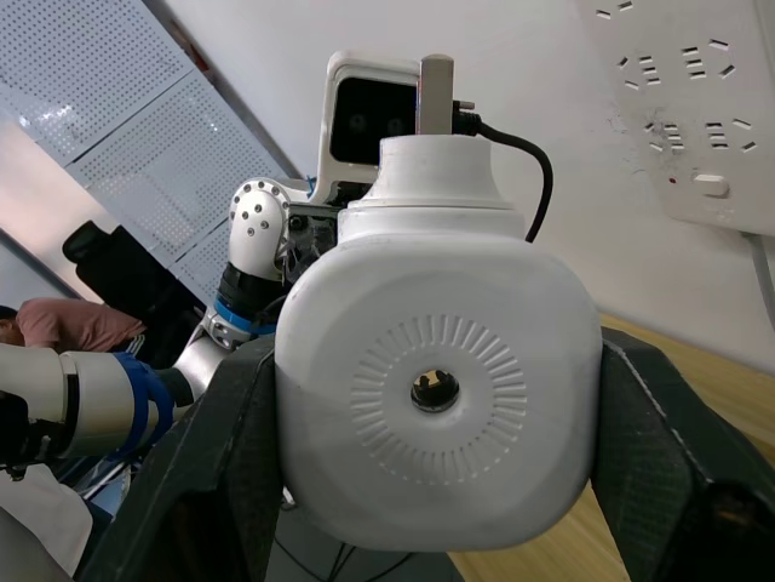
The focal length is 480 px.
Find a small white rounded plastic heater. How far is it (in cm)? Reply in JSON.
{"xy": [437, 354], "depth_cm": 8.0}
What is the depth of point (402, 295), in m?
0.078
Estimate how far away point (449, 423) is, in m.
0.081
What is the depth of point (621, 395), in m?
0.077
